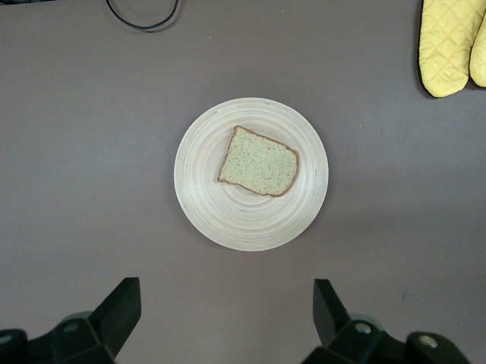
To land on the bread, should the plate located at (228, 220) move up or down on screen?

Up

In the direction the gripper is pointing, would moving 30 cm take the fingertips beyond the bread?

No

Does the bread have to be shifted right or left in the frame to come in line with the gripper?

Left

